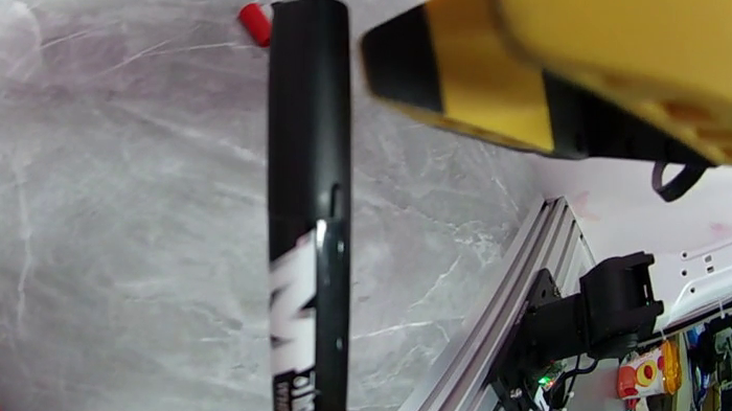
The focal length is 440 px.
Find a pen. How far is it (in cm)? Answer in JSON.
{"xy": [311, 33], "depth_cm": 6.6}
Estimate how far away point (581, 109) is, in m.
0.114
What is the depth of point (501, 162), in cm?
51.9
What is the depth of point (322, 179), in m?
0.070
